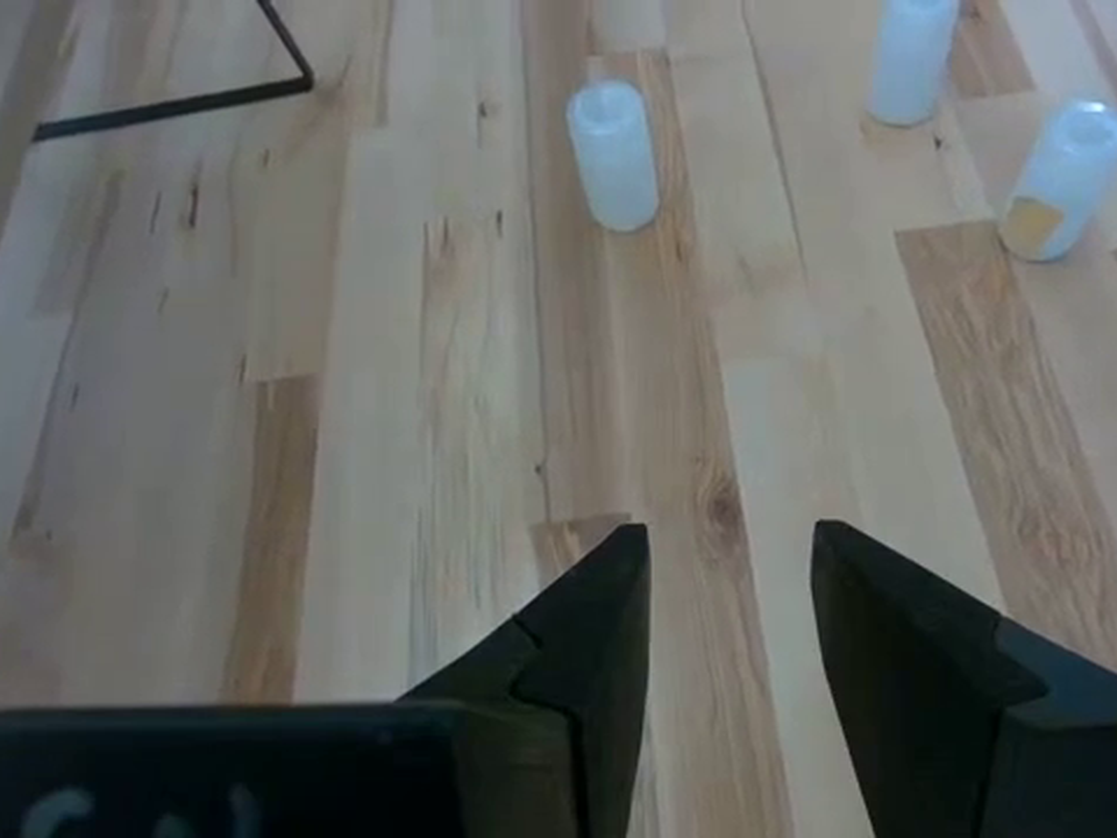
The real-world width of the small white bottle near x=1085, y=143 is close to 3 centimetres.
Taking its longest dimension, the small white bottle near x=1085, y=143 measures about 7 centimetres.
